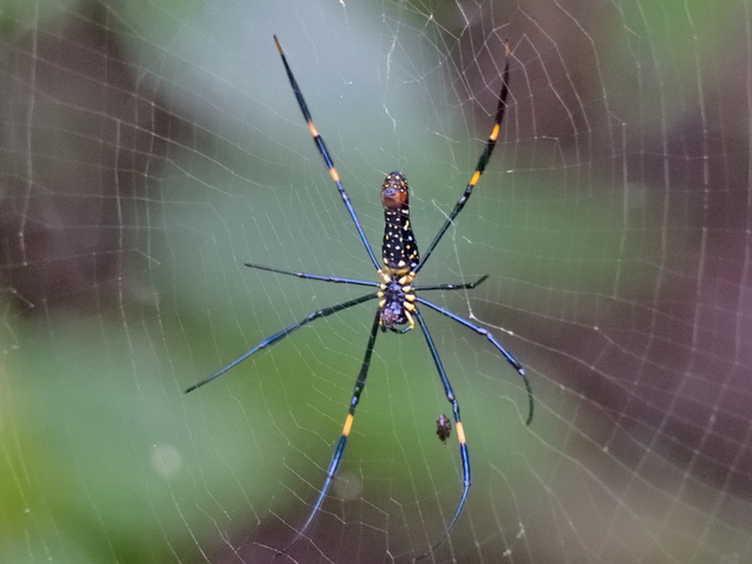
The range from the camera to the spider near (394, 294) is 34.2 centimetres.
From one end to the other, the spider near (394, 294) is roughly 13.0 centimetres.
